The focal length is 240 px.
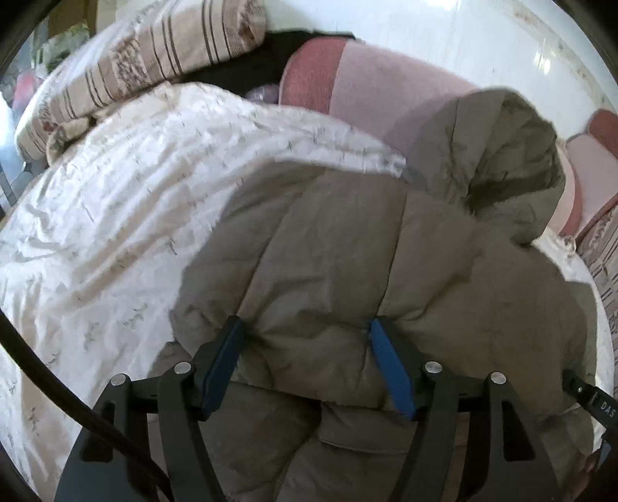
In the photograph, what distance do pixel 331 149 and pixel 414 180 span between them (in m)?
0.153

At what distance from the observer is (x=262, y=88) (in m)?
0.385

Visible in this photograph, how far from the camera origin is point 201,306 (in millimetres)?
114

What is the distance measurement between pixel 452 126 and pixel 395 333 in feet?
0.860

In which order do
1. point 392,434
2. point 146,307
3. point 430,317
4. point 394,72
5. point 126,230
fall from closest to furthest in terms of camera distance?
point 392,434
point 430,317
point 146,307
point 126,230
point 394,72

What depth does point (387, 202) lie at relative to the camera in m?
0.157

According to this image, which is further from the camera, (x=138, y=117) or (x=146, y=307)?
(x=138, y=117)

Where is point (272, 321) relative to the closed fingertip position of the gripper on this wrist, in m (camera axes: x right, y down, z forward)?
(-0.017, -0.005, -0.019)

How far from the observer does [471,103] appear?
7.62 inches

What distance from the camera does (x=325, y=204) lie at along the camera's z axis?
153 mm

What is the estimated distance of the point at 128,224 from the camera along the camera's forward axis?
0.193 meters

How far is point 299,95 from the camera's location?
34.7cm

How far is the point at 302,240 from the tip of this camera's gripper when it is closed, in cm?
4.5

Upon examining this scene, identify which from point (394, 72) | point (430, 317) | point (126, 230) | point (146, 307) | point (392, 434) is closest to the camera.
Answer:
point (392, 434)

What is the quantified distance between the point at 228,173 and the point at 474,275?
27.7 cm

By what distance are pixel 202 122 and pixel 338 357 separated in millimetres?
392

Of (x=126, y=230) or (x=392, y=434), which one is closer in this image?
(x=392, y=434)

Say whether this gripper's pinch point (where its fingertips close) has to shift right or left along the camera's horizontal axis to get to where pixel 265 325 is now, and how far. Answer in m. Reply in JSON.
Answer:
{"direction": "left", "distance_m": 0.020}

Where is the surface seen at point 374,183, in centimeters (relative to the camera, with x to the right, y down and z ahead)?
(5.1, -5.8, 17.2)

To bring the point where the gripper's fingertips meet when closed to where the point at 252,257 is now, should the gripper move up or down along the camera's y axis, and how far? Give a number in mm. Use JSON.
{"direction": "up", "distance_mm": 35}

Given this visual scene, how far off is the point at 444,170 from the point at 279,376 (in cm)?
26.0

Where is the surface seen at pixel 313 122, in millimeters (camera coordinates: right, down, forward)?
(10, -222, 346)

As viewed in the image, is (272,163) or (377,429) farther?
(272,163)

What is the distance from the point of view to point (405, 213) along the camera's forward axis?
0.153 m

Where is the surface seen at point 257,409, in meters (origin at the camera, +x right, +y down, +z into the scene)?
(-0.025, 0.076, 0.101)

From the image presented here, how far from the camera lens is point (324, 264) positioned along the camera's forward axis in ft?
0.409

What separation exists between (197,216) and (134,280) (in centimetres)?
9.1
